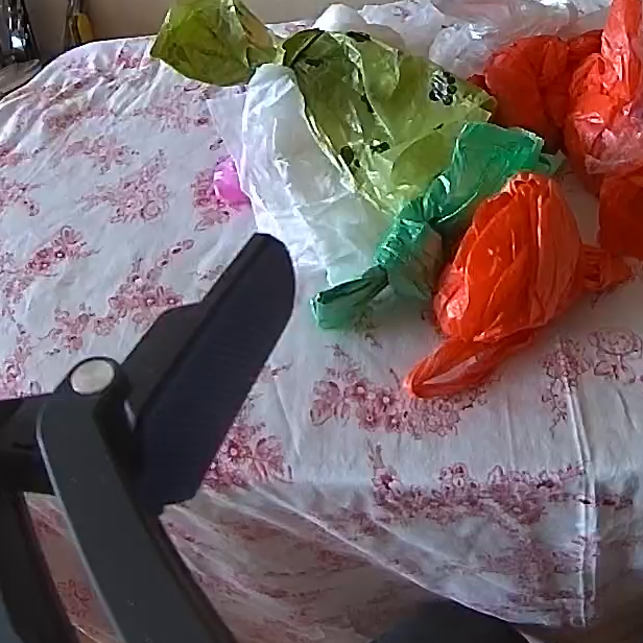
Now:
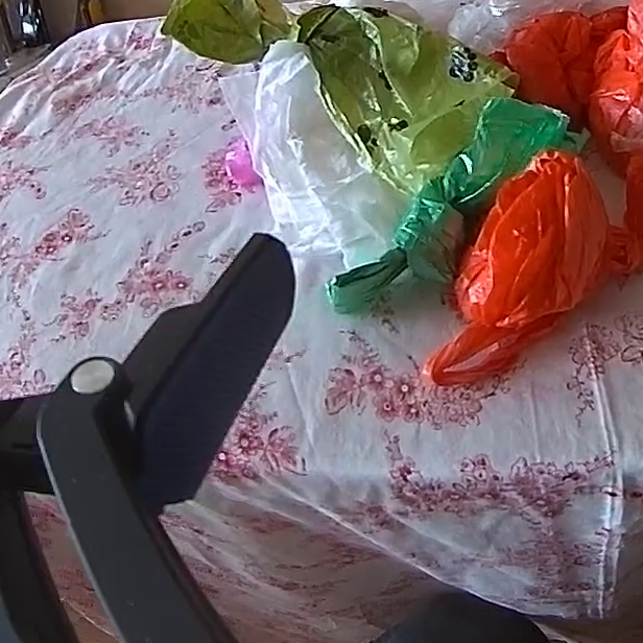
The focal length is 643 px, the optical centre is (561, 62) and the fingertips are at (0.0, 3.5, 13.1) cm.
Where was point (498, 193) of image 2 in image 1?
[474, 214]
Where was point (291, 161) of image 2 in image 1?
[277, 181]
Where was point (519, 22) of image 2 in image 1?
[498, 46]
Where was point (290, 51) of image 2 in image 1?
[276, 75]
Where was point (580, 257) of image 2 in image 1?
[553, 276]
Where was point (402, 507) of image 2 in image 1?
[384, 514]
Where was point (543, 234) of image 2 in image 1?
[517, 253]
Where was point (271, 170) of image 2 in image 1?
[258, 190]
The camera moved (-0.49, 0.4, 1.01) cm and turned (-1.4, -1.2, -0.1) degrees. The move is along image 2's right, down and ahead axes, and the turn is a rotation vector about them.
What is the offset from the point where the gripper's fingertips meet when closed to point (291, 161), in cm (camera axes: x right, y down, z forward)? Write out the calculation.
Match in image 1: (277, 181)
Lens distortion: too large to triangulate
Depth ≈ 29.0 cm
Right of the camera ≈ -13.1 cm
Down from the camera ≈ 4.8 cm
Offset = (right, down, depth) − fingertips = (-13.1, 4.8, 29.0) − (0.0, 3.5, 13.1) = (-13.1, 1.3, 15.9) cm
Between the fingers? no
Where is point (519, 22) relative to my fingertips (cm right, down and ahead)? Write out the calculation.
Match in image 1: (498, 46)
Lens distortion: small
Without the rotation = (498, 46) rotated by (1.4, 1.2, 0.1) degrees = (512, 30)
Shift in y = 30 − 22 = 8 px, too small to triangulate
Depth ≈ 37.3 cm
Right of the camera = (x − centre x) × depth ÷ focal length = (519 − 561) × 37.3 ÷ 643 = -2.4 cm
Down from the camera = (y − centre y) × depth ÷ focal length = (22 − 62) × 37.3 ÷ 643 = -2.3 cm
Offset = (right, down, depth) − fingertips = (-2.4, -2.3, 37.3) − (0.0, 3.5, 13.1) = (-2.4, -5.8, 24.2) cm
Between the fingers? no
